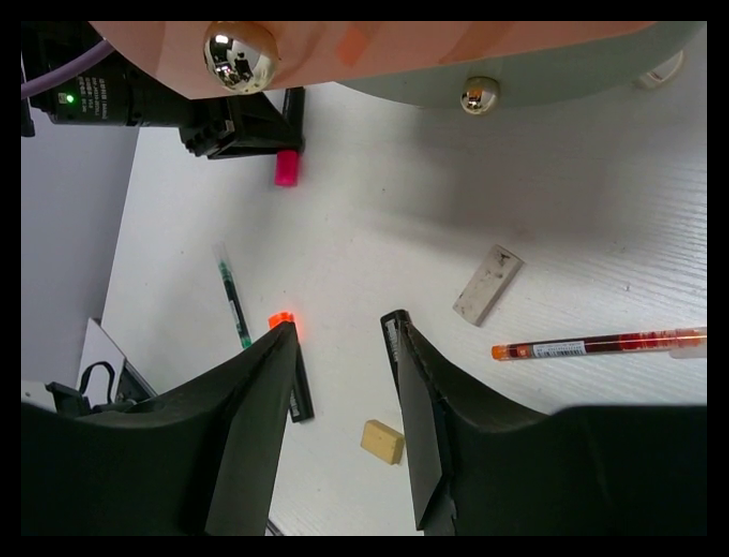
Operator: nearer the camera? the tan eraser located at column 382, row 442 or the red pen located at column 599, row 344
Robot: The red pen.
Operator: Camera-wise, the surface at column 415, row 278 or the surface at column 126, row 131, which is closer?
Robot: The surface at column 415, row 278.
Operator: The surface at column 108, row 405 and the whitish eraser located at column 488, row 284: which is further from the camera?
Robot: The surface at column 108, row 405.
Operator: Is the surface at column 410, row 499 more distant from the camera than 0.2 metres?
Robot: Yes.
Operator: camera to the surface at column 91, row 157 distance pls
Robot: About 0.728 metres.
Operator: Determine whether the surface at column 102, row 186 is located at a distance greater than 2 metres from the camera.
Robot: No.
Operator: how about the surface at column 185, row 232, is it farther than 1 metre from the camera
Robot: No.
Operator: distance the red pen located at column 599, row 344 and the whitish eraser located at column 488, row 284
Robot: About 0.075 metres.
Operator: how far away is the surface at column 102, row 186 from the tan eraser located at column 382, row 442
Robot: About 0.715 metres.
